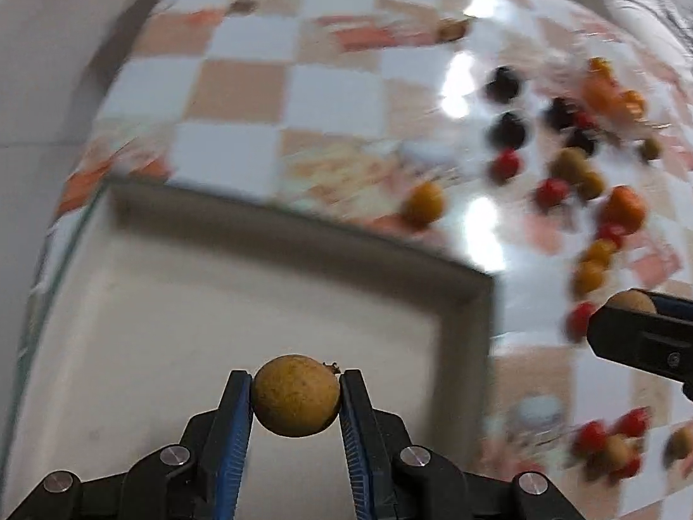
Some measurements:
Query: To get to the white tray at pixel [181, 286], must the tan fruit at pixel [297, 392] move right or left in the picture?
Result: Left
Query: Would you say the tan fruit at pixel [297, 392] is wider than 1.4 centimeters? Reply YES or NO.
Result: YES
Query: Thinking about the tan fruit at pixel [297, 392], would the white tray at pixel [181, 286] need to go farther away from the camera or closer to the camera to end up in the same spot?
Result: Closer
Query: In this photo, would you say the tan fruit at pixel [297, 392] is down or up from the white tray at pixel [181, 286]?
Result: Down
